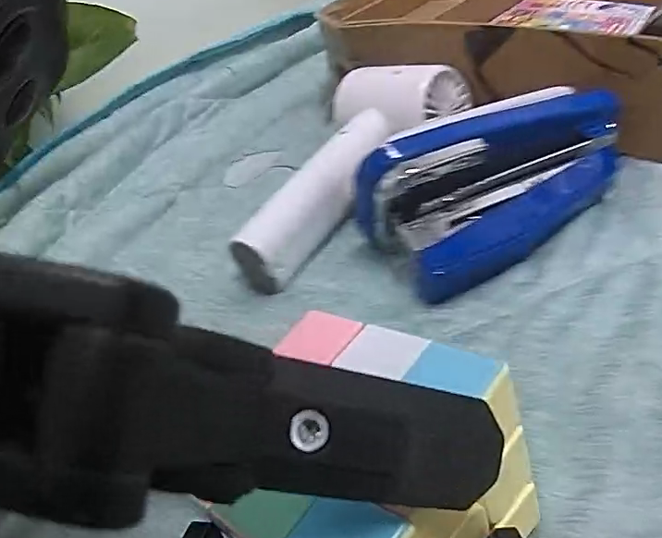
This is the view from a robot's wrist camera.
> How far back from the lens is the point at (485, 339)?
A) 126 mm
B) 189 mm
B
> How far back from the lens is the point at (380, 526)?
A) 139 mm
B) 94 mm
B
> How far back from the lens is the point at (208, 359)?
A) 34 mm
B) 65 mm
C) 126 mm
B
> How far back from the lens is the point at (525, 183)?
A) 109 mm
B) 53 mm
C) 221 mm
C
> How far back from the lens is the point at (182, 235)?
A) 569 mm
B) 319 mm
B
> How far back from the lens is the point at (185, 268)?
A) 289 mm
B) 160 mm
A
